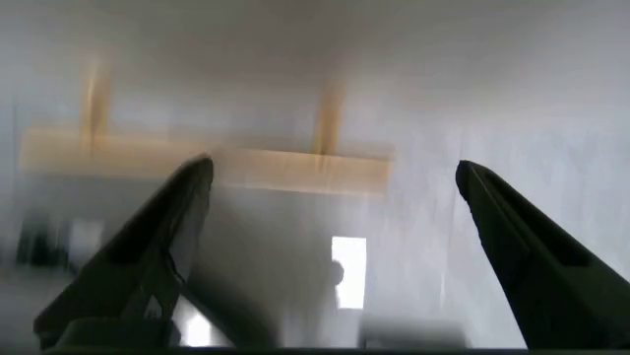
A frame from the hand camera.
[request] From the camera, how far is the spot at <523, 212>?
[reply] 4.1 inches
